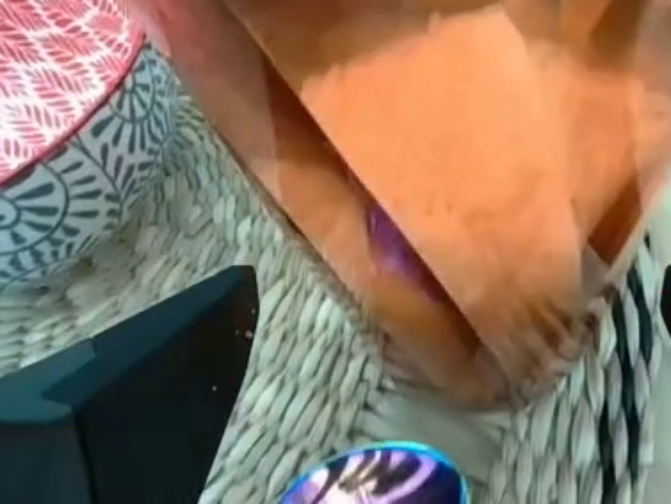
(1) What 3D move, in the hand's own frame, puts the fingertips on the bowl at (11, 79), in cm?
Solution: Left by 15.7 centimetres, up by 2.0 centimetres, forward by 11.1 centimetres
